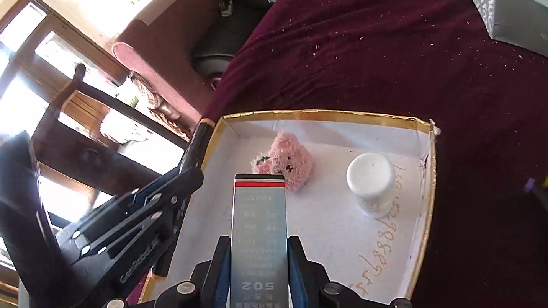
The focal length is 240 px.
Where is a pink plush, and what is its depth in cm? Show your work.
Position in the image: (287, 160)
Edge pixels: (269, 149), (306, 183)
Span in the image = sqrt((306 - 269)**2 + (183 - 149)**2) = 50 px
Real span ~ 4.5 cm
Distance = focal length * real span / span in the image = 240 * 4.5 / 50 = 21.6 cm
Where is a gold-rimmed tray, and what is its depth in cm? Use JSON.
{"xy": [424, 209], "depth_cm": 12.4}
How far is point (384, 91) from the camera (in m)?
0.213
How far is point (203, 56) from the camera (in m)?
1.072
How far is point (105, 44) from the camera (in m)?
2.055
